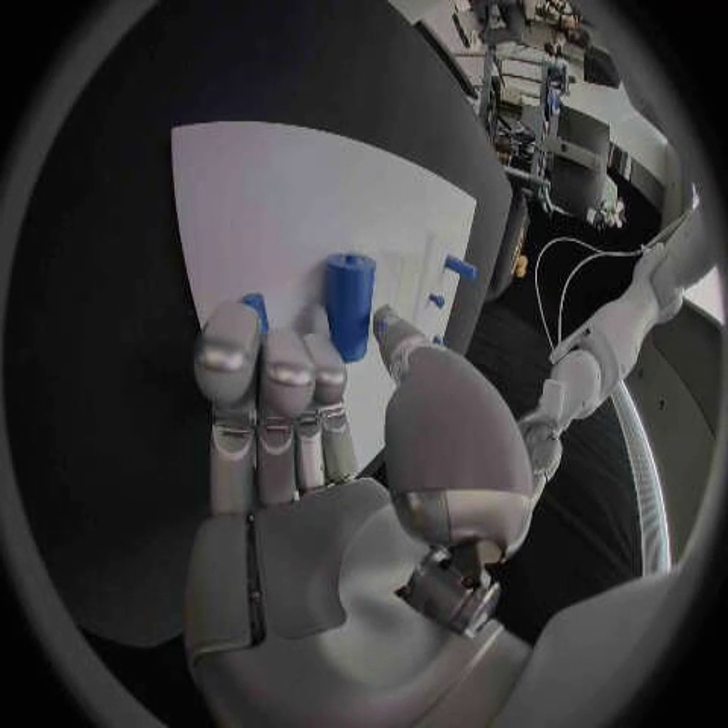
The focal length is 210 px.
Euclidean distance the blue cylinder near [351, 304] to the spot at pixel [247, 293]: 6.2 cm
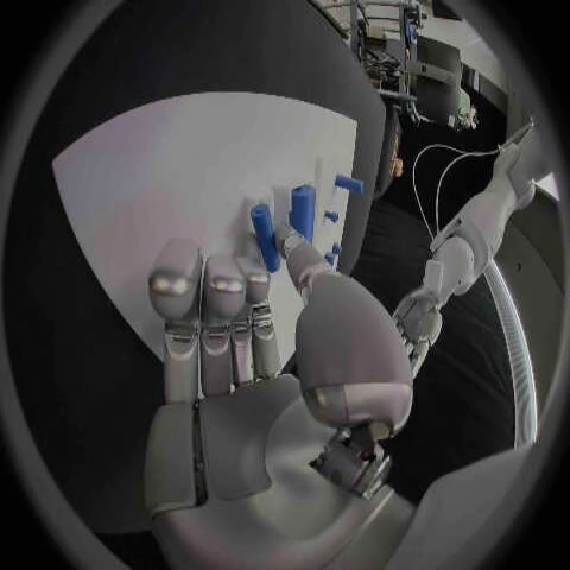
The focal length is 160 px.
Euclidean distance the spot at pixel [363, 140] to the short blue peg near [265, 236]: 35.4 cm
